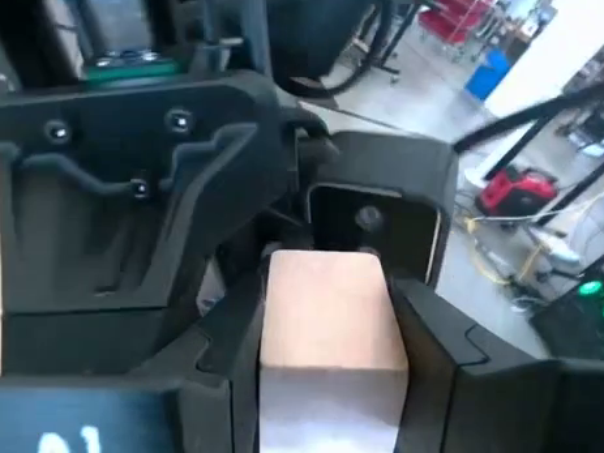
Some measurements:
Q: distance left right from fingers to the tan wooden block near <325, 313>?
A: Looks like 0.001 m right.
